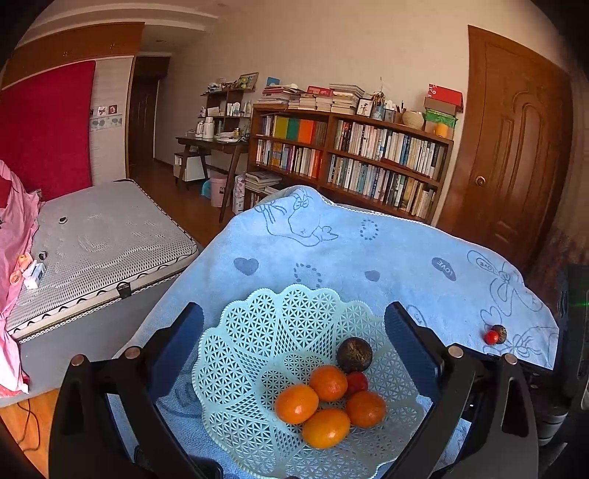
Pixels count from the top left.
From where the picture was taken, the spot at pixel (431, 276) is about 16 inches away.
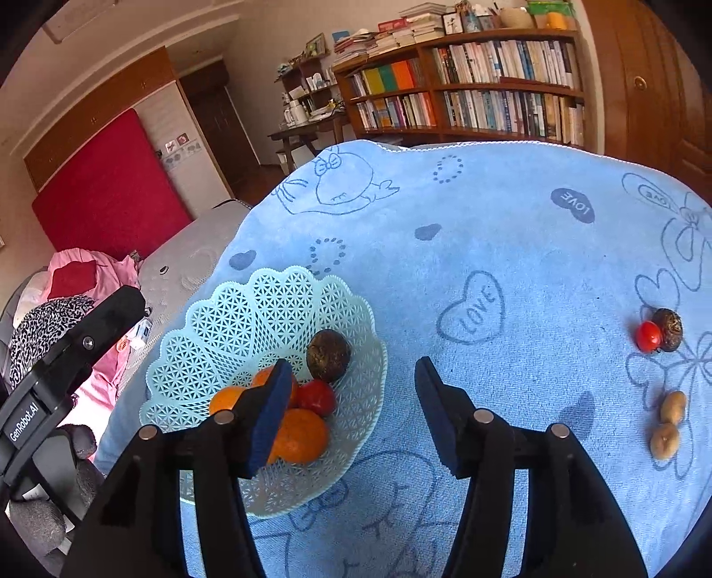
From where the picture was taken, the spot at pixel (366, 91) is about 61 inches away.
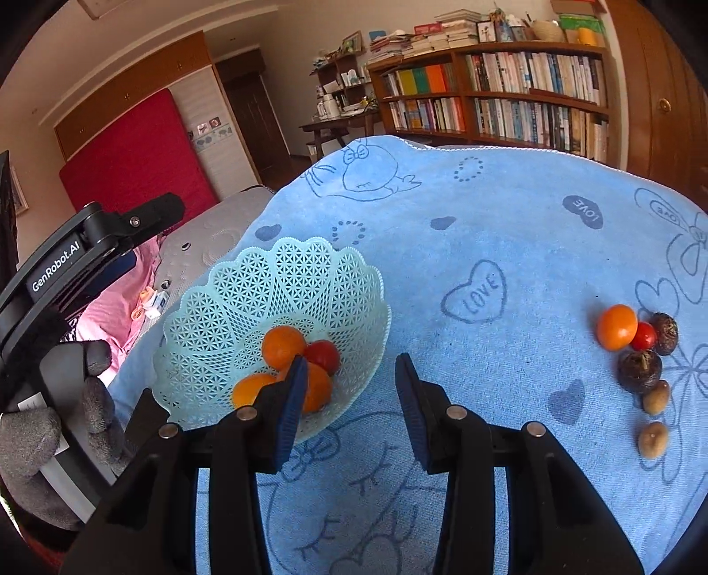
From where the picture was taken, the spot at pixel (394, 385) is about 8 inches away.
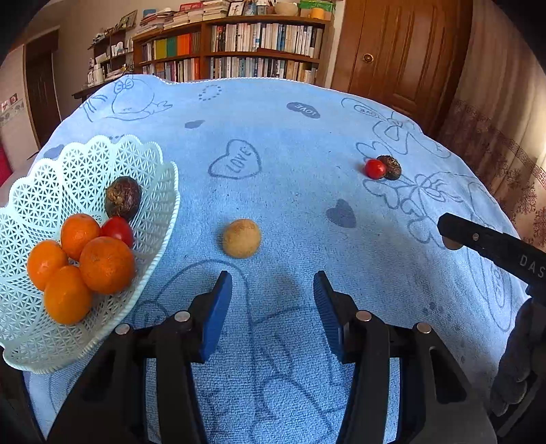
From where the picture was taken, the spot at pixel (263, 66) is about 42 inches away.
